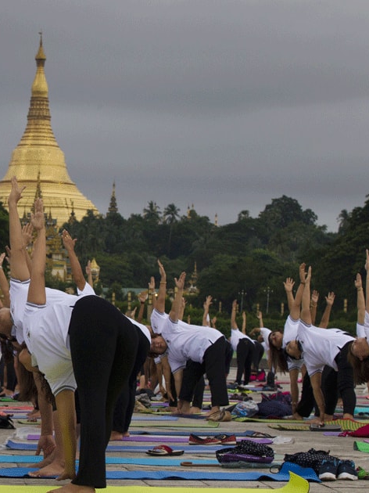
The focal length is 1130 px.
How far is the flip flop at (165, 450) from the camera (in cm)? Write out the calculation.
Endpoints: (146, 451), (184, 451)
True span ≈ 36.0 cm
Apparent span = 184 - 146 = 38 px
Depth = focal length * true span / apparent span = 1130 * 36.0 / 38 = 1070.5 cm
